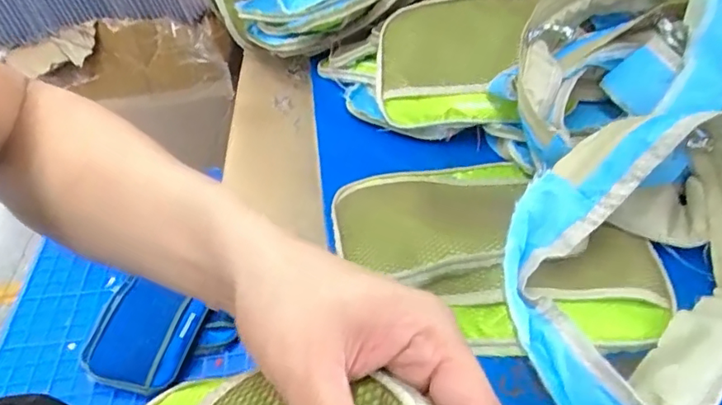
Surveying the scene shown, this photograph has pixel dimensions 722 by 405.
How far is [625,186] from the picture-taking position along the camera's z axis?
0.365 metres

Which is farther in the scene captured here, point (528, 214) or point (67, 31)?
point (67, 31)

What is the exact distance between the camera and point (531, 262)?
1.165 feet

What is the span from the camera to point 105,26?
927 millimetres

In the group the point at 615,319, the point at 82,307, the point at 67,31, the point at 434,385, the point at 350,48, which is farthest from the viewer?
the point at 67,31

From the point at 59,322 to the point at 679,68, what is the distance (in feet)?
2.754

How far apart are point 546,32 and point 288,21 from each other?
0.284 m

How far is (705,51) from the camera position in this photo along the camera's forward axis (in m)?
0.411

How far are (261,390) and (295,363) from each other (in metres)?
0.038

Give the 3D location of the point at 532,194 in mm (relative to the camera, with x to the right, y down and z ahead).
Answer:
(115, -5, 365)

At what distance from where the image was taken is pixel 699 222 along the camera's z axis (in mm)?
402

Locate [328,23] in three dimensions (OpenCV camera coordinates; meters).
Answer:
(-0.034, -0.189, 0.580)

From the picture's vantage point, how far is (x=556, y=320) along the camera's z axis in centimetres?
34.1

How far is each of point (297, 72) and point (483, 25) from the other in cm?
24.8

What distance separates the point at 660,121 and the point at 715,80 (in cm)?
8.8

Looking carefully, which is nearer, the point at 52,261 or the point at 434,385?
the point at 434,385

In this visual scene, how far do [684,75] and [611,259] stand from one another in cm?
14.8

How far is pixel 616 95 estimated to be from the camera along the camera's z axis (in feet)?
1.497

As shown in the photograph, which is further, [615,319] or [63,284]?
[63,284]

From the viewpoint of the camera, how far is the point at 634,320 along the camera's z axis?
360 millimetres

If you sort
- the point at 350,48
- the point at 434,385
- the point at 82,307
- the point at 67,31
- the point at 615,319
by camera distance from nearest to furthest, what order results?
the point at 434,385 → the point at 615,319 → the point at 350,48 → the point at 82,307 → the point at 67,31

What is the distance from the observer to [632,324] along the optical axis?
358mm

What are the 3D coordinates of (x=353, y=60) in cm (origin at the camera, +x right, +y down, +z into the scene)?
(-0.8, -15.5, 60.2)
